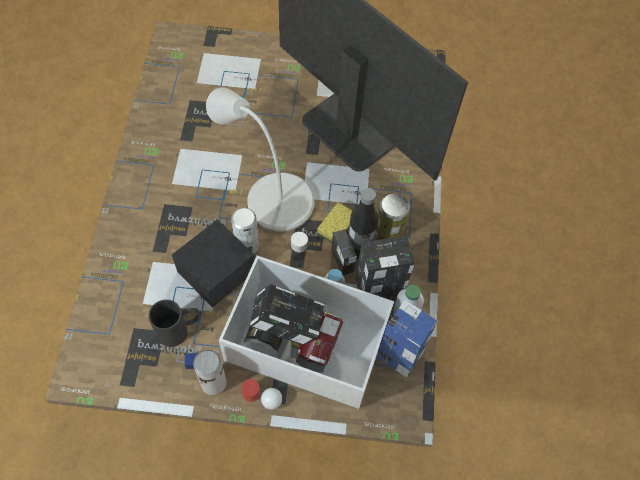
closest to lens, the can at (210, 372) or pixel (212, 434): The can at (210, 372)
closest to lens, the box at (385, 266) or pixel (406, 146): The box at (385, 266)
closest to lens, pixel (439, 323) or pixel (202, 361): Pixel (202, 361)
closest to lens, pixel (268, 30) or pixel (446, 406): Pixel (446, 406)
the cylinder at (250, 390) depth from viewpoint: 4.8 ft
